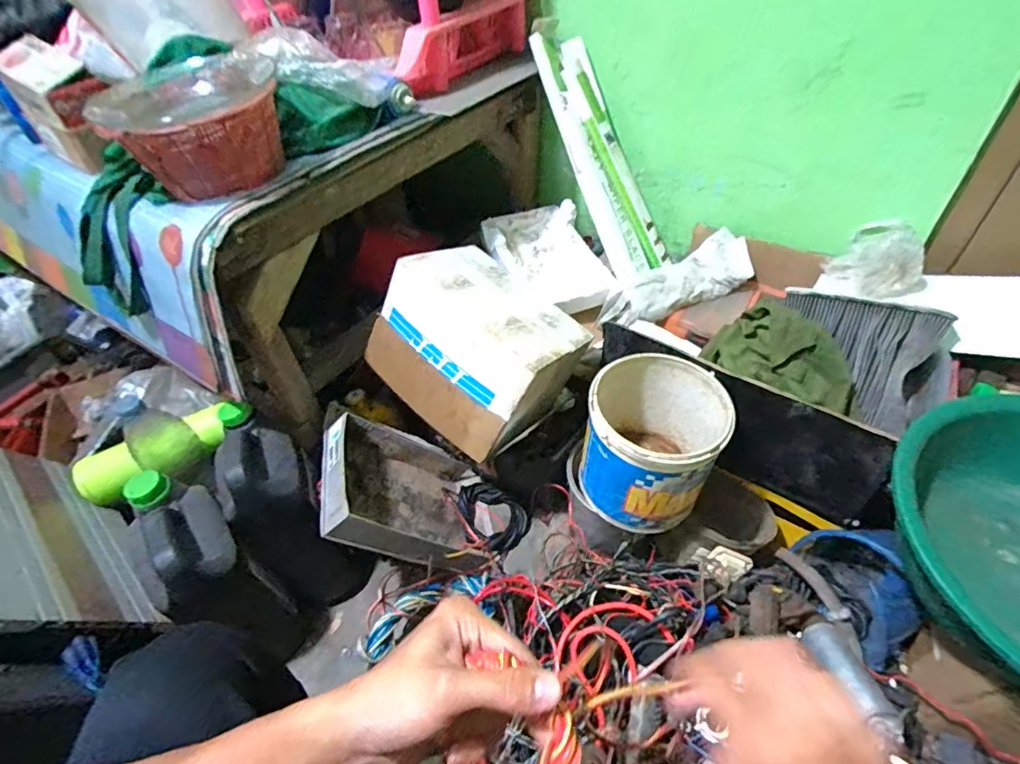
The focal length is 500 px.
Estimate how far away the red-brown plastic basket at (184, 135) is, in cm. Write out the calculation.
Edges: (82, 115), (278, 116)
Physical size ≈ 24.3 cm
Apparent size = √((278 − 82)² + (116 − 115)²) = 196 px
Distance from the camera = focal length × physical size / apparent size = 500 × 24.3 / 196 = 62.0 cm
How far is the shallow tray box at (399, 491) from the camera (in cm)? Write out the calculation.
Edges: (320, 471), (469, 471)
Physical size ≈ 25.9 cm
Apparent size = 469 − 320 = 149 px
Distance from the camera = focal length × physical size / apparent size = 500 × 25.9 / 149 = 86.9 cm
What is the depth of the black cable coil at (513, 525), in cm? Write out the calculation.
Edges: (461, 486), (509, 552)
Physical size ≈ 15.2 cm
Apparent size = √((509 − 461)² + (552 − 486)²) = 82 px
Distance from the camera = focal length × physical size / apparent size = 500 × 15.2 / 82 = 92.7 cm
